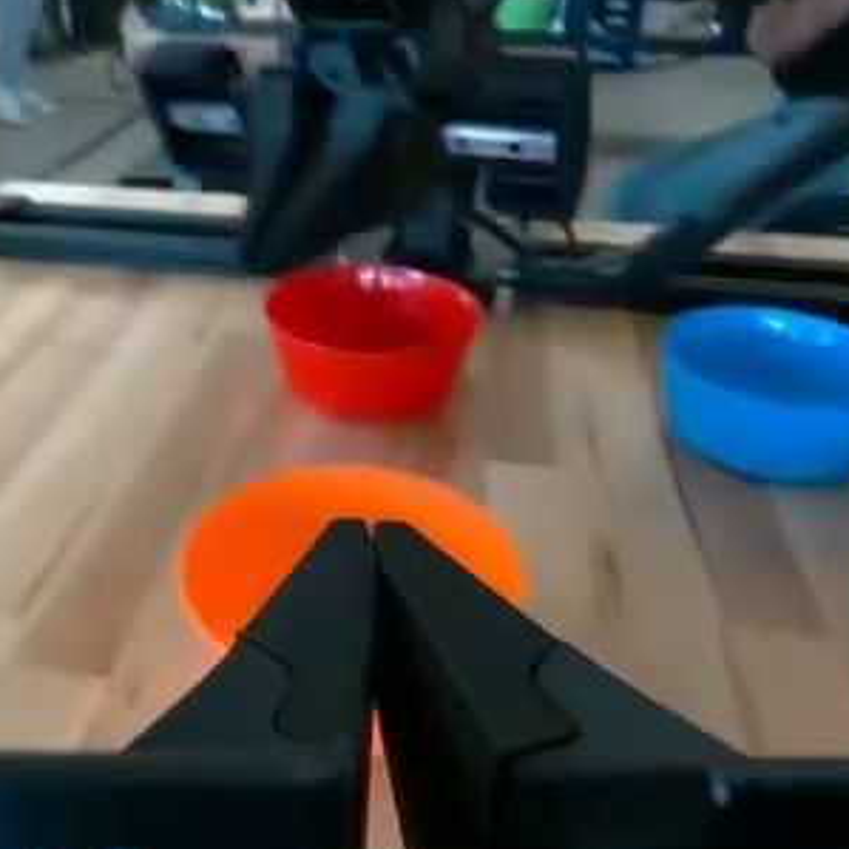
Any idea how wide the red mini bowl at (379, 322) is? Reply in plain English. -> To fit around the red mini bowl at (379, 322), the fingers should spread 103 millimetres.
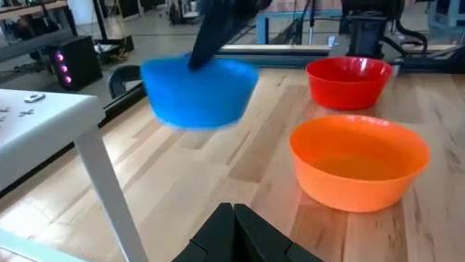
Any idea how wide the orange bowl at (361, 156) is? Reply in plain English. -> To fit around the orange bowl at (361, 156), the fingers should spread 109 millimetres.
